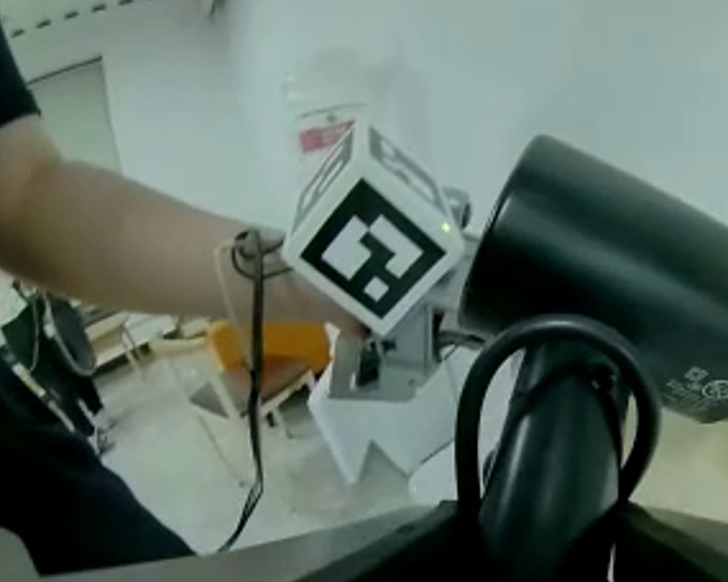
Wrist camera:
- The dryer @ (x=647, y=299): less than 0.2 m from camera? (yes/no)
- yes
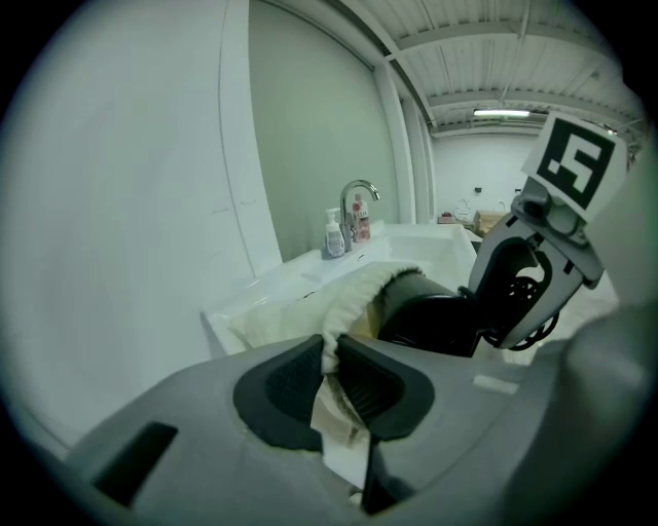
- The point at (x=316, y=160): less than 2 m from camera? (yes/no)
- yes
